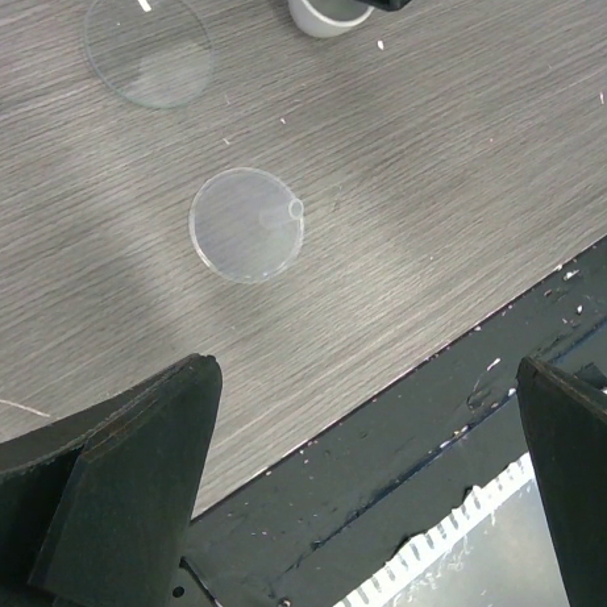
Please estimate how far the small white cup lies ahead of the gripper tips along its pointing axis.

Looks like 211 millimeters.

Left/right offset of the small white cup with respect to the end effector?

Best guess: 25 millimeters left.

